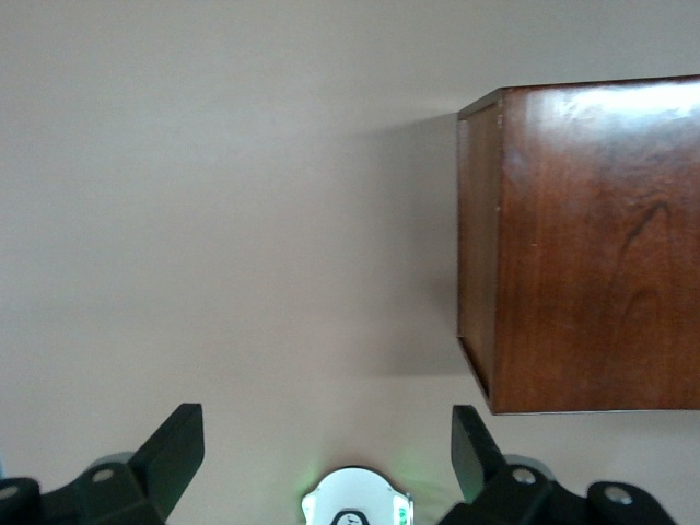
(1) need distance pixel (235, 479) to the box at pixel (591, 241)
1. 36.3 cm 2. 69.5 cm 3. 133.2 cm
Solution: 2
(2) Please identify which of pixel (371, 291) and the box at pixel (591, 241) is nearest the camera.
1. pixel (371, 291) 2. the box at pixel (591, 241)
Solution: 2
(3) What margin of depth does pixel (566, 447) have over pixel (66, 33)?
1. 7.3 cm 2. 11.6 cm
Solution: 2
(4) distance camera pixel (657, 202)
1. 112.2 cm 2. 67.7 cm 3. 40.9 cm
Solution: 3
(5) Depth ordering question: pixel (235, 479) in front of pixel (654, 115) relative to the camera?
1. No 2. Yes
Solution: 1
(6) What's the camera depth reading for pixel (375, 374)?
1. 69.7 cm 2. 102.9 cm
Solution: 1
